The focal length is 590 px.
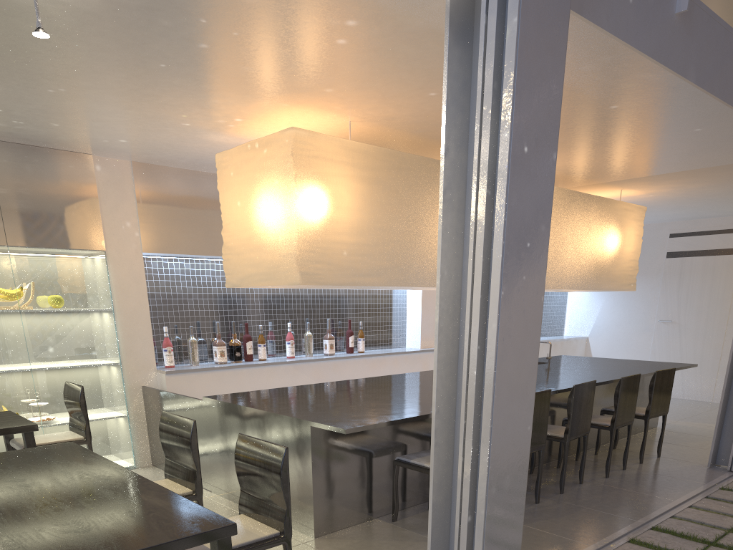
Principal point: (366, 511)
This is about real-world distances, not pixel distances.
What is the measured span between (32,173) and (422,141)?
1.40 meters

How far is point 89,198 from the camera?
7.39 ft

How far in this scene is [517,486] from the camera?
129 centimetres

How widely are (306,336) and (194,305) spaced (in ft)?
2.00

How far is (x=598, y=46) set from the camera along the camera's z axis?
1.29 m

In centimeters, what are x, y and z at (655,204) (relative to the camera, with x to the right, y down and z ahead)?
(169, -179, 344)

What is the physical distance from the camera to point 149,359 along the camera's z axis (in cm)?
257

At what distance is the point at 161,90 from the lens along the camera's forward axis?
1.55m

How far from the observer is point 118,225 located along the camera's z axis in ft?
7.72

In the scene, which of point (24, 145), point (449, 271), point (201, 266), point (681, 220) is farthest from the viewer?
point (681, 220)

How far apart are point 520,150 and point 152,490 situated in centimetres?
96

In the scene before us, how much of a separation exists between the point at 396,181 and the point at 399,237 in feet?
0.55

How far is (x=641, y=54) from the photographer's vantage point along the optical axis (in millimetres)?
1340

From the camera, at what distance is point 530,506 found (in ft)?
6.98

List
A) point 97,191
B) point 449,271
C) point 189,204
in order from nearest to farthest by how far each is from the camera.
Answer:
point 449,271 < point 97,191 < point 189,204

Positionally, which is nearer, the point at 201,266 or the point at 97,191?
the point at 97,191

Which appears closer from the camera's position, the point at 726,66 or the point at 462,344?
the point at 462,344

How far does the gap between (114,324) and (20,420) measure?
617mm

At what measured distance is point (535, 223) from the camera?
1107 mm

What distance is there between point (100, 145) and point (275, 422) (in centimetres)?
124

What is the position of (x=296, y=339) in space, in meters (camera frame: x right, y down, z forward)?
(-0.38, -0.94, 3.20)

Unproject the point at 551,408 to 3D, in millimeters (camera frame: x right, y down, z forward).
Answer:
(819, -457, 2606)

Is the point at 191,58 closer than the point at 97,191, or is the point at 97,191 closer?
the point at 191,58
